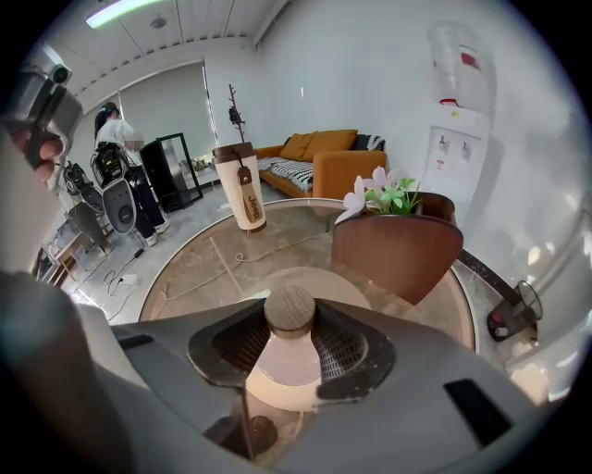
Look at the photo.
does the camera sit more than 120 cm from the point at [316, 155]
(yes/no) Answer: No.
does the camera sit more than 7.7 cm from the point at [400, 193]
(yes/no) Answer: Yes.
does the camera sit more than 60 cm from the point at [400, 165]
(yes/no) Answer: Yes.
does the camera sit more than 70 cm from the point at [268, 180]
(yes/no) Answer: Yes.
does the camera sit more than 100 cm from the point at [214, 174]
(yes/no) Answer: Yes.
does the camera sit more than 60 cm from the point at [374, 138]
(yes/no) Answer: Yes.
